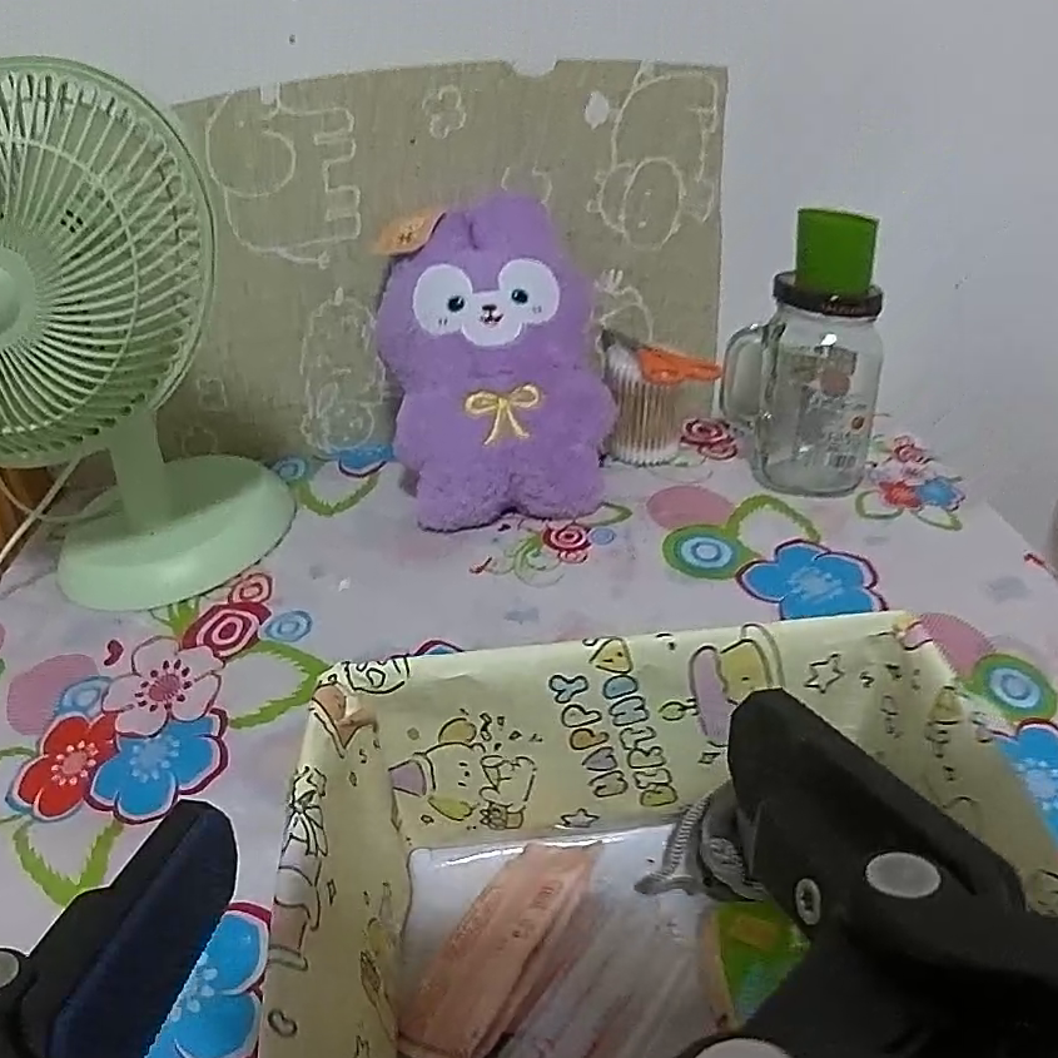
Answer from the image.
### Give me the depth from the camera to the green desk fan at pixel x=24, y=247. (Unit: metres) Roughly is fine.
~0.26 m

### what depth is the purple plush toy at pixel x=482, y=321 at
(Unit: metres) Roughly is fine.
~0.44 m

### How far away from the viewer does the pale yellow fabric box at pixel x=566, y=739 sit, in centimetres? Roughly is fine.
~24 cm

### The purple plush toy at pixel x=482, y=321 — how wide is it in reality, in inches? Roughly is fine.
~5 in

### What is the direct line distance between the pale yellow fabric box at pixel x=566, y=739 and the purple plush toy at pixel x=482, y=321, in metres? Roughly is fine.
~0.29 m

